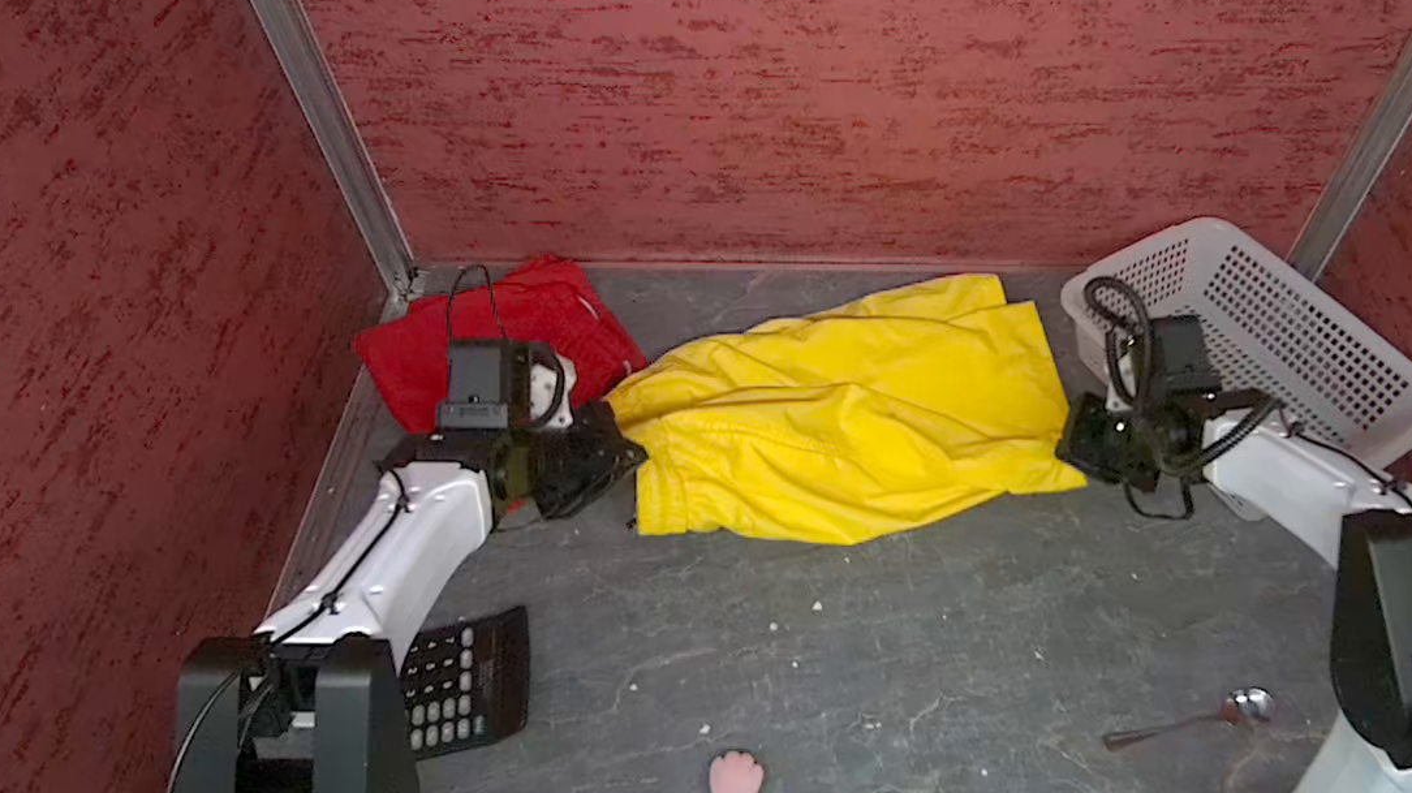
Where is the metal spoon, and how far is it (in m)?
(1245, 707), 0.854 m
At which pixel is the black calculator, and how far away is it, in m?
(493, 681), 0.860 m
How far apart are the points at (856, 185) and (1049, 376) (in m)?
0.33
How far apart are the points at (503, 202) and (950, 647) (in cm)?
76.3
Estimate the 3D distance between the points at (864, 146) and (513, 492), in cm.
63.3
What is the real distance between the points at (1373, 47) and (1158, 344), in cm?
51.9
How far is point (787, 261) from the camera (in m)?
1.27
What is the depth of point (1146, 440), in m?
0.72
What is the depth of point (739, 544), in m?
0.97
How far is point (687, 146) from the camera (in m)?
1.12
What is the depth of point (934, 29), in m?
1.00
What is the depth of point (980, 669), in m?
0.90
